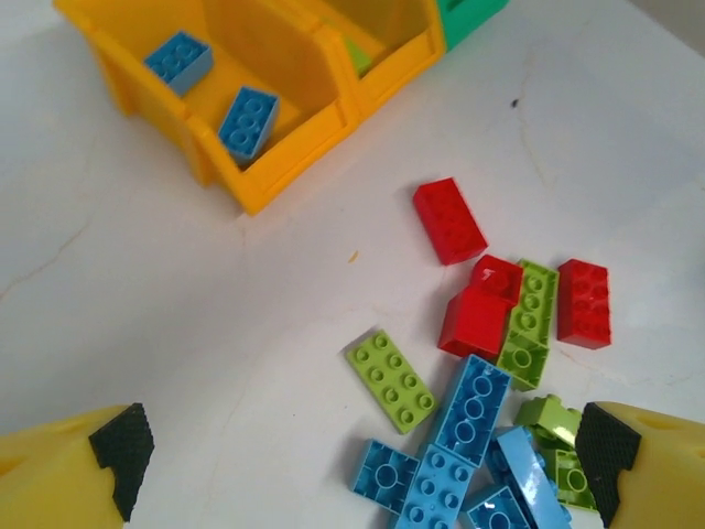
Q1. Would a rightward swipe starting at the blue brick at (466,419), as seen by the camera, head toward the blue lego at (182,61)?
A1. No

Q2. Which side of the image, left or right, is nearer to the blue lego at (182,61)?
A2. Left

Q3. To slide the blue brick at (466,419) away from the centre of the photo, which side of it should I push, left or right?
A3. Left

